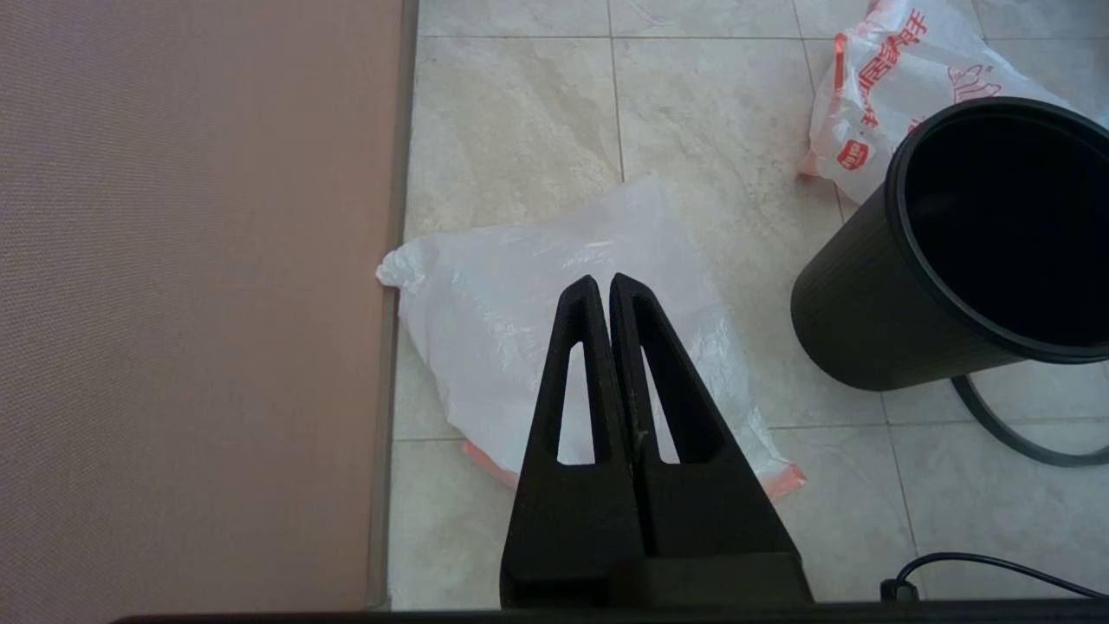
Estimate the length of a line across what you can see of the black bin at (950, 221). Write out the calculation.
Actual span ≈ 25.1 cm
Edge pixels: (950, 107), (950, 376)
Span in the image = 376 − 107 = 269 px
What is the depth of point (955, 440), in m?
0.694
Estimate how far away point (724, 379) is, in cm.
64.7
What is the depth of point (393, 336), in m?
0.701
